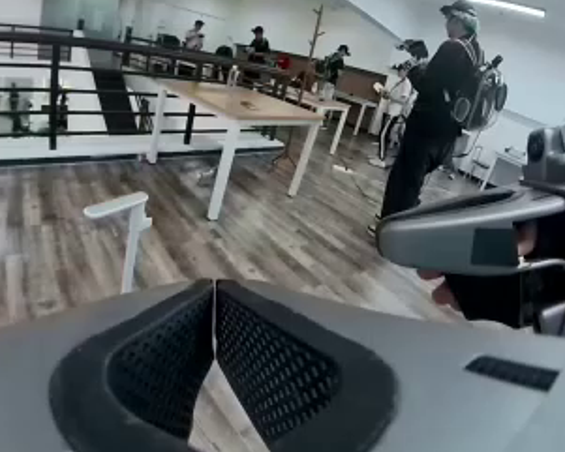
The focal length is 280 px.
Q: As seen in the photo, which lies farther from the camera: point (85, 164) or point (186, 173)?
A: Point (186, 173), I'd say.
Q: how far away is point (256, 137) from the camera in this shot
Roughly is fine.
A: About 3.4 m from the camera.
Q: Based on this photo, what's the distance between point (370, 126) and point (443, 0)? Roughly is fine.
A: 2.9 m or so.
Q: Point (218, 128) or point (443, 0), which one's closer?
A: Point (218, 128), by the look of it.
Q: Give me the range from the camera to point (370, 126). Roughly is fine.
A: Roughly 5.9 m from the viewpoint.
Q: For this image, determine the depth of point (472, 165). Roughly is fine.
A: That's 5.1 m.
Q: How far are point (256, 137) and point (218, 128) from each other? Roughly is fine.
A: Looks like 0.5 m.
